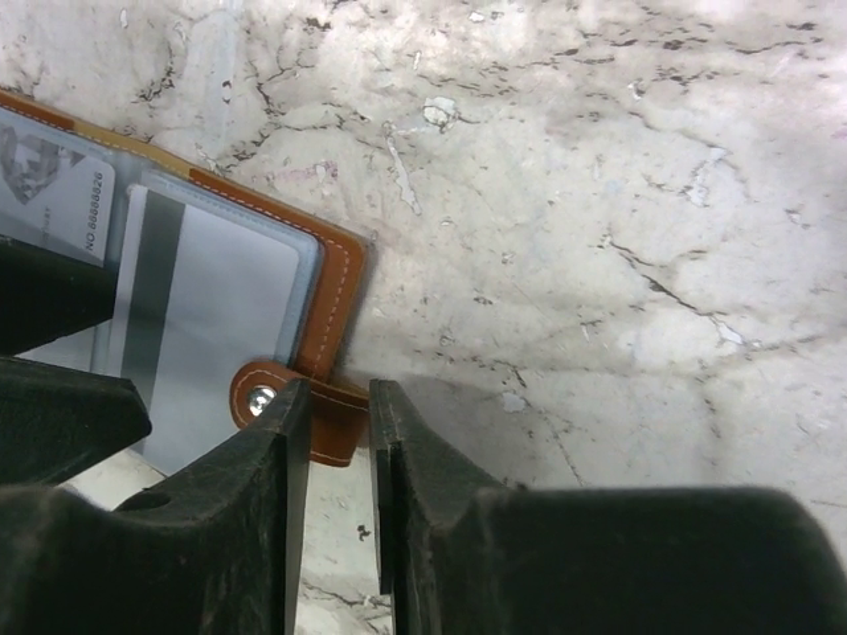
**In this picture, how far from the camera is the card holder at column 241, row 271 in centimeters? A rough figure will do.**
~16 cm

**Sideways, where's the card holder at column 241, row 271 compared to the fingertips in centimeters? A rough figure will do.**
left: 3 cm

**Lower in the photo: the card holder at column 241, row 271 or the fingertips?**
the fingertips

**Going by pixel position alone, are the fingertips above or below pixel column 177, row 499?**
above

